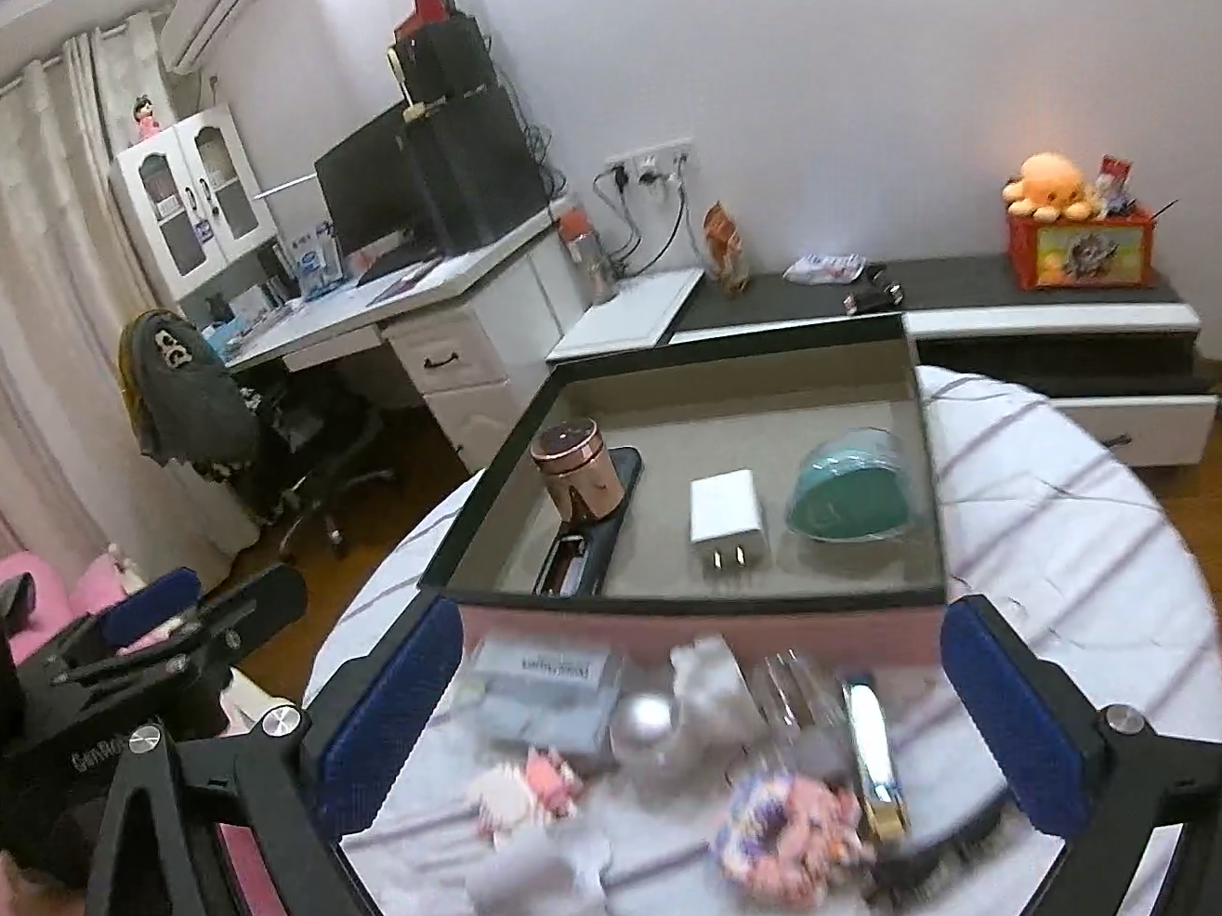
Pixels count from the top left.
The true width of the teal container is 6 centimeters.
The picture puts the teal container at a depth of 29 centimeters.
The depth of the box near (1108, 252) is 94 centimeters.
